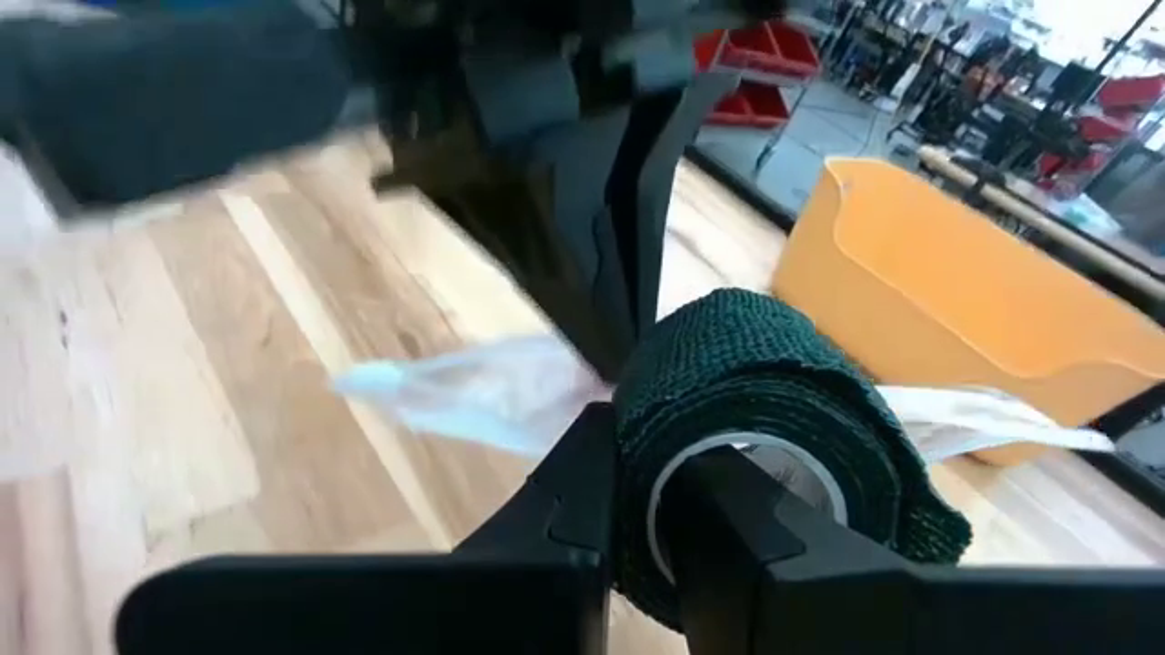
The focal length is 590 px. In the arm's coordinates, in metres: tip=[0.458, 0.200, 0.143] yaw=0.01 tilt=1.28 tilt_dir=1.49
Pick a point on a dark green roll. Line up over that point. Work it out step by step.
Dark green roll: pixel (734, 366)
Spot straight below the gripper: (642, 432)
Error right in the image ≈ 0.004 m
Error up in the image ≈ -0.009 m (measured in the arm's xy plane; from this camera angle, the point appears above the landing spot)
Image right, in the arm's axes = (cos(yaw), sin(yaw)) = (cos(0.01), sin(0.01)) = (1.000, 0.010)
Image up, in the arm's axes = (-sin(yaw), cos(yaw)) = (-0.010, 1.000)
Move = error right × image right + error up × image up = 0.004 × (1.000, 0.010) + (-0.009) × (-0.010, 1.000) = (0.004, -0.009) m
Goal = tip + move = (0.458, 0.200) + (0.004, -0.009) = (0.462, 0.191) m
Length of the move = √(0.004² + (-0.009)²) = 0.010 m
Lined up to begin with (within 0.02 m)? 0.010 < 0.02, so yes
